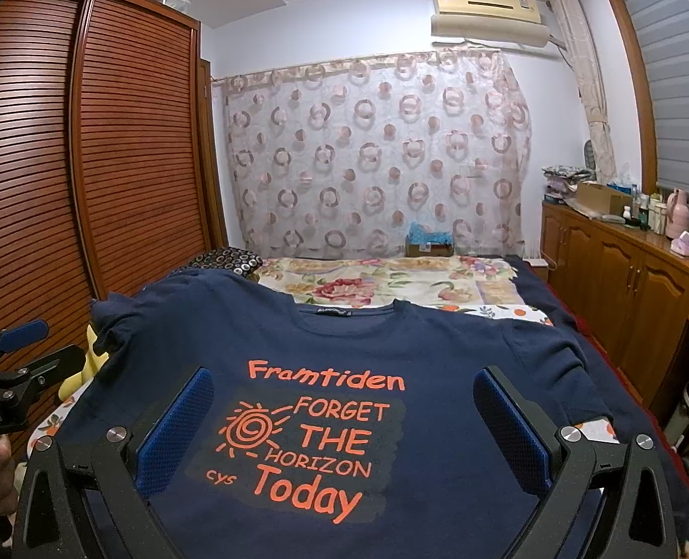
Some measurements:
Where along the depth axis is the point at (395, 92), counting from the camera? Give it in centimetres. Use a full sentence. The distance from the camera to the point at (395, 92) is 177.3 cm.
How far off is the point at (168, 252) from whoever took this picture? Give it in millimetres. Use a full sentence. The z-distance from the camera to the point at (168, 252) is 1117 mm.
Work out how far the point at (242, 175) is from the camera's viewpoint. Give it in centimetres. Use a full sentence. The estimated depth of the point at (242, 175) from the camera is 217.1 cm.
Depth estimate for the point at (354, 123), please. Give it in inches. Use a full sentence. The estimated depth of the point at (354, 123) from the camera is 75.1 in.
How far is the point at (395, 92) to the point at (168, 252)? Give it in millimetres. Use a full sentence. Taking depth into account, the point at (395, 92) and the point at (168, 252) are 1685 mm apart.
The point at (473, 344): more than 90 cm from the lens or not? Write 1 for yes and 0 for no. 0
